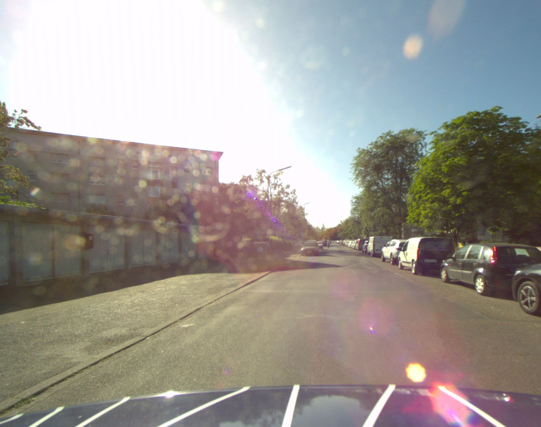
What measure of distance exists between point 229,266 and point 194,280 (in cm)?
593

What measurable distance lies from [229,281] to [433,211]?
15.0 m

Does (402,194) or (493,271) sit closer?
(493,271)

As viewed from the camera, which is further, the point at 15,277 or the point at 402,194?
the point at 402,194

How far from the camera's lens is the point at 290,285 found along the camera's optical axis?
1067 cm

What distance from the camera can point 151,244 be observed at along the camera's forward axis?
1869cm

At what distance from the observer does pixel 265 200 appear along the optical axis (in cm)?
5727

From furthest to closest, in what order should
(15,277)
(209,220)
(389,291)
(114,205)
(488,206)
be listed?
(114,205), (209,220), (488,206), (15,277), (389,291)

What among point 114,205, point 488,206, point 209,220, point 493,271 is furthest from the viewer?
point 114,205

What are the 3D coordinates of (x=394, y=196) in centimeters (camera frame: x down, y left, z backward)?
(-270, -2077, -4550)

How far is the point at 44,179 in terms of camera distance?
134 feet

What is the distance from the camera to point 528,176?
15.6m

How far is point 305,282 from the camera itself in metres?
11.1

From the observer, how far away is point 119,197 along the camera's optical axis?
4371 centimetres

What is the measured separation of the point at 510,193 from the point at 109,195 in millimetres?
46209

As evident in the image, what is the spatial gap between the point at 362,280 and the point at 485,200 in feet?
39.3

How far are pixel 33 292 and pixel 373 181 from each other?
50861 millimetres

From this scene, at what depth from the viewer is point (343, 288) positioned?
9340 millimetres

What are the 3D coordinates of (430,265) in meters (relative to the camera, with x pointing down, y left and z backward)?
(2.26, -6.99, -11.49)

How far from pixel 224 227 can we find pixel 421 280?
22.0 metres

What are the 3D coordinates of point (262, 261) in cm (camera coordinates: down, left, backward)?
(386, 51, -2205)

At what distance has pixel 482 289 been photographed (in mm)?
6958

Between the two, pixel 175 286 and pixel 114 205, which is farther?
pixel 114 205
